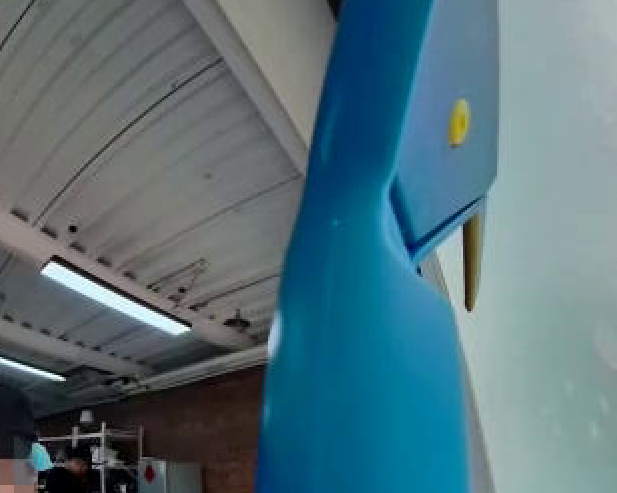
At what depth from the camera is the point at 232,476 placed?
2576 millimetres

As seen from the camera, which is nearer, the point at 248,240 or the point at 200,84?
the point at 200,84

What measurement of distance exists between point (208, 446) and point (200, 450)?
0.136 metres

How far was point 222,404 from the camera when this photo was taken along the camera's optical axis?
3112 mm

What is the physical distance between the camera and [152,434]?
10.950 ft

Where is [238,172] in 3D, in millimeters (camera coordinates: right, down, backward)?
(-378, -400, -1705)

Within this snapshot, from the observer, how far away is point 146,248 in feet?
6.947

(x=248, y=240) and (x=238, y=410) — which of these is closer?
(x=248, y=240)

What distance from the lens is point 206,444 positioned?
291.9 cm

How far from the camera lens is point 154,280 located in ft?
7.934

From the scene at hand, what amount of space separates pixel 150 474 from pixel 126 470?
1028mm

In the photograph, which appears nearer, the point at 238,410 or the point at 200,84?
the point at 200,84

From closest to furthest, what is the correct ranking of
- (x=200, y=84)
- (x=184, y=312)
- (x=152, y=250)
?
(x=200, y=84)
(x=152, y=250)
(x=184, y=312)

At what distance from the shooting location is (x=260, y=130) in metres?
1.522

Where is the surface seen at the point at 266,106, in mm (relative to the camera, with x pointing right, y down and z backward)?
(-175, -549, -1220)

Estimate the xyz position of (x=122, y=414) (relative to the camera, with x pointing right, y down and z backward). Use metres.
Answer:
(-2.839, 2.212, -3.780)

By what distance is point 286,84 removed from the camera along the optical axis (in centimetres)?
106.7

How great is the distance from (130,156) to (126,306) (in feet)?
3.289

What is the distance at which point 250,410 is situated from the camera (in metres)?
2.919

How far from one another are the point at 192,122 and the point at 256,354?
2.126 metres

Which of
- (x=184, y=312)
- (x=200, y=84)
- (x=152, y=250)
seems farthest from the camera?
(x=184, y=312)

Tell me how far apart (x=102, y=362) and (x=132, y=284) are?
195.1cm

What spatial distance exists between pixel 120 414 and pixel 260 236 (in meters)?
3.828
